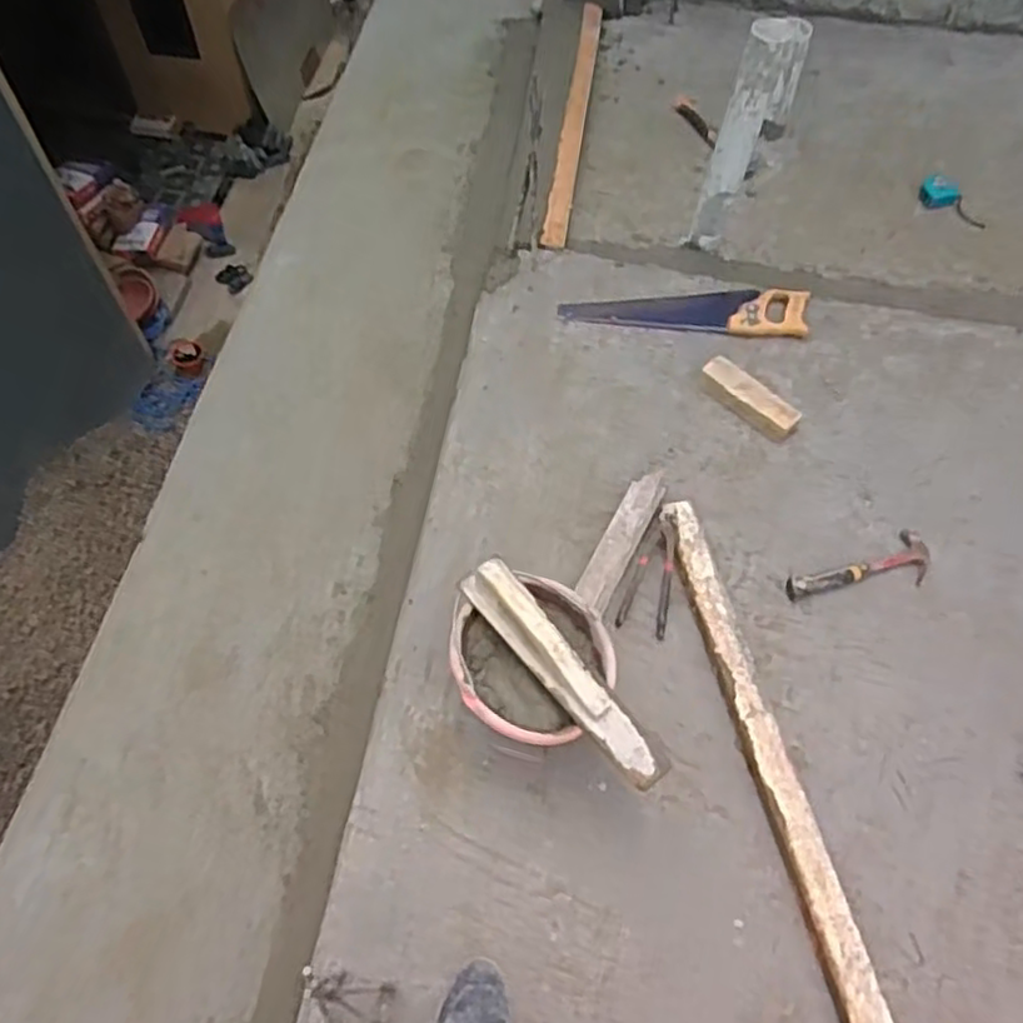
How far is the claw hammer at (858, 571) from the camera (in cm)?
145.1
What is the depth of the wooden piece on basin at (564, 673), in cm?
115.9
